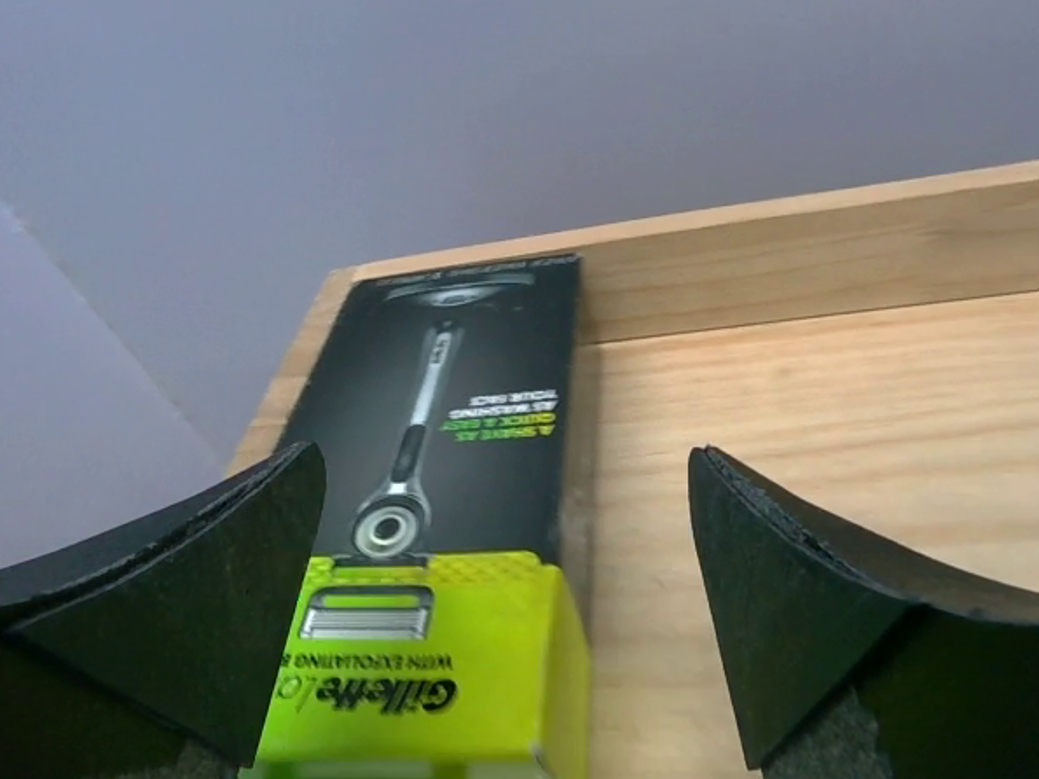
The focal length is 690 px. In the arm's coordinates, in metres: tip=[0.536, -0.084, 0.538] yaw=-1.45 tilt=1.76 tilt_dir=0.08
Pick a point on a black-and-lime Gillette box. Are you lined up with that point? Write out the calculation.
Black-and-lime Gillette box: pixel (435, 671)
Where the gripper would land if lowered straight down: (541, 565)
Gap right in the image ≈ -0.025 m
Gap up in the image ≈ -0.025 m
Image right, in the arm's axes = (cos(yaw), sin(yaw)) = (cos(-1.45), sin(-1.45)) = (0.121, -0.993)
Image up, in the arm's axes = (-sin(yaw), cos(yaw)) = (0.993, 0.121)
Move = gap right × image right + gap up × image up = -0.025 × (0.121, -0.993) + (-0.025) × (0.993, 0.121) = (-0.028, 0.022) m
New position = tip + move = (0.536, -0.084) + (-0.028, 0.022) = (0.508, -0.062) m
Length of the move = √((-0.028)² + 0.022²) = 0.036 m
Lined up (within 0.02 m)? 0.036 ≥ 0.02, so no
